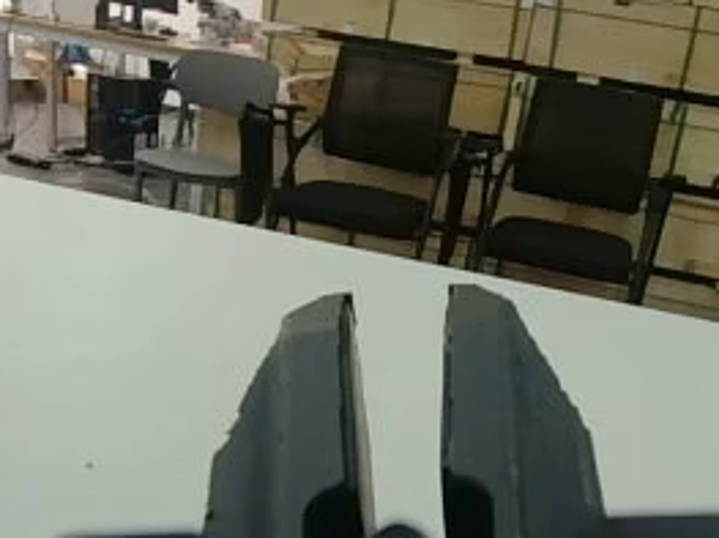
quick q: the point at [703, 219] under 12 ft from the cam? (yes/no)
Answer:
yes
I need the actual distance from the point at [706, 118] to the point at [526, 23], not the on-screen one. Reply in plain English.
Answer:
Close to 2.3 ft.
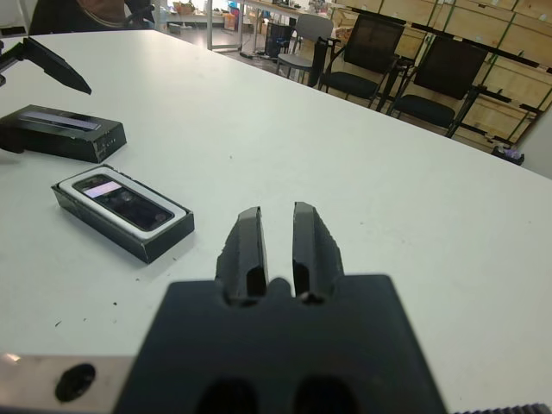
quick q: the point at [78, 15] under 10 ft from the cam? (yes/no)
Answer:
yes
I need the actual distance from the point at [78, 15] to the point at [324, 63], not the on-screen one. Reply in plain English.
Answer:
Close to 6.0 ft.
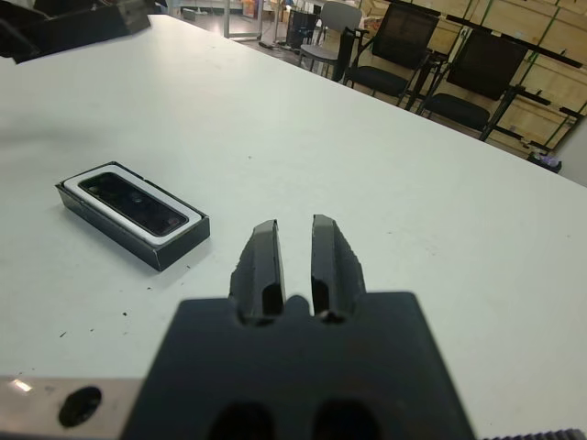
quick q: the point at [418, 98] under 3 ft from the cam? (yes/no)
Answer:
no
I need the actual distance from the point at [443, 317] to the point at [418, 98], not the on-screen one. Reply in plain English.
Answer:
Close to 8.3 ft.
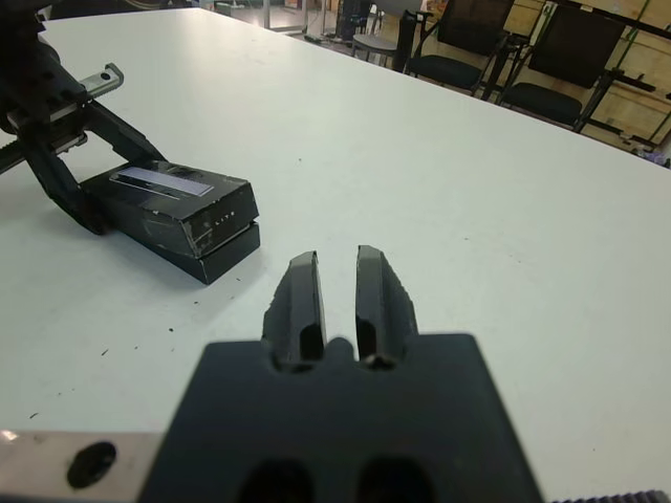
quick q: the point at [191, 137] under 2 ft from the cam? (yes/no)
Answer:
yes
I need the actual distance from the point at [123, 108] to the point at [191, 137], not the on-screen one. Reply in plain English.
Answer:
Close to 0.3 ft.
